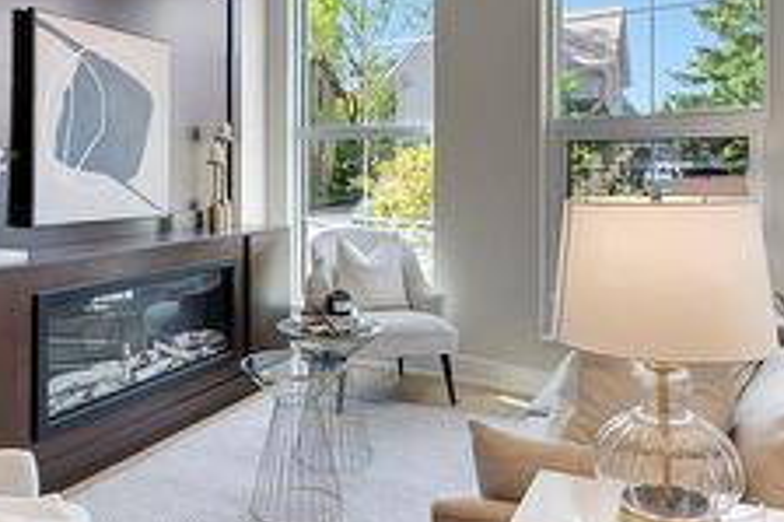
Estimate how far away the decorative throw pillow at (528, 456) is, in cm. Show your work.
Edge pixels: (471, 445), (591, 471)
Real span: about 27.2 cm
Span in pixels = sqrt((591 - 471)^2 + (471 - 445)^2) = 123 px
Focal length: about 770 px
Depth = focal length * real span / span in pixels = 770 * 27.2 / 123 = 170.3 cm
